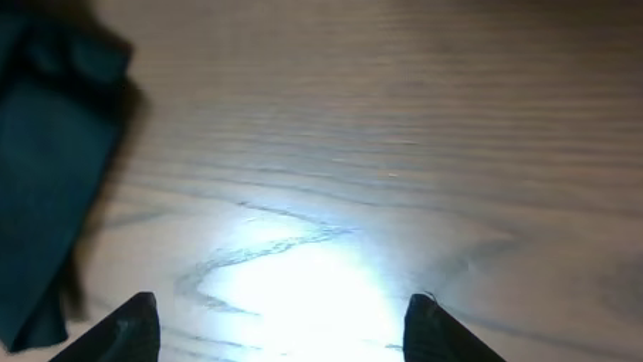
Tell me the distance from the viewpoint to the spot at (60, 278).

0.292 m

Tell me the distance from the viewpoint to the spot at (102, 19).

0.256 m

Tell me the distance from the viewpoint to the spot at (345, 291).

0.259 m

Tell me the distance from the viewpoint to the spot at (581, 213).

0.232 m

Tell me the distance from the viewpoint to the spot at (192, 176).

0.264 m

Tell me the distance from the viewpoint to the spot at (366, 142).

0.243 m

